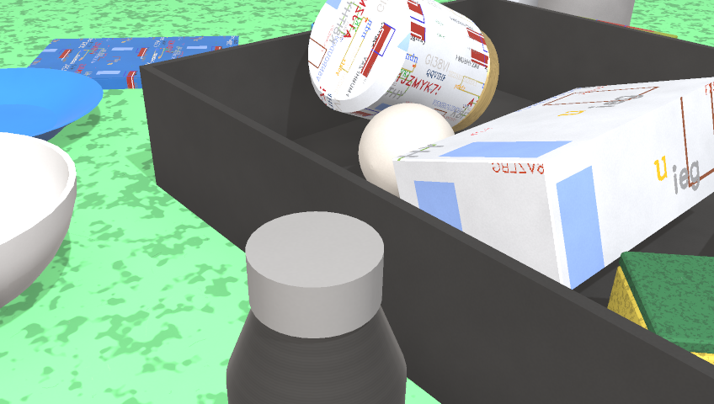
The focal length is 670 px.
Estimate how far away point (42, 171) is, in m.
0.340
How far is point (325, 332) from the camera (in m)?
0.139
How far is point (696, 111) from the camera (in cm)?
33.0
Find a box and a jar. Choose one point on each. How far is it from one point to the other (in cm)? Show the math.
Box: at (572, 173), depth ≈ 26.7 cm
Jar: at (402, 59), depth ≈ 36.7 cm
Offset across the image ≈ 9.0 cm
Depth offset = 36.7 − 26.7 = 10.0 cm
Straight-line distance = √(offset across the image² + depth offset²) = √(9.0² + 10.0²) = 13.5 cm
